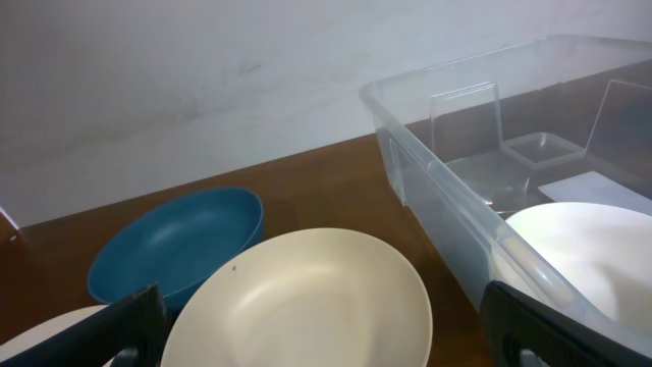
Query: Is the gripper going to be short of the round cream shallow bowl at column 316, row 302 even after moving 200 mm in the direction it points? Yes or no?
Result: No
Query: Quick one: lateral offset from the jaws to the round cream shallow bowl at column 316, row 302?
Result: Left: 1.0 cm
